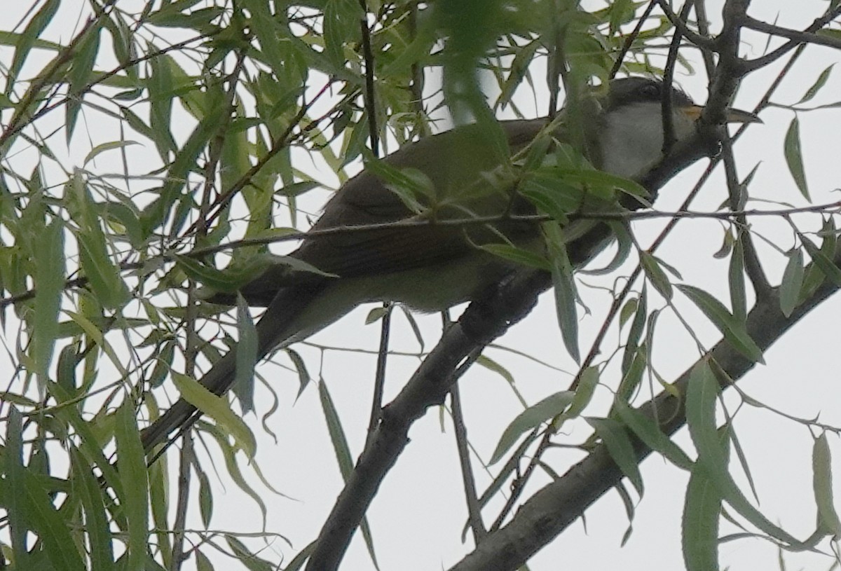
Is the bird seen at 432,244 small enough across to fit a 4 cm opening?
no
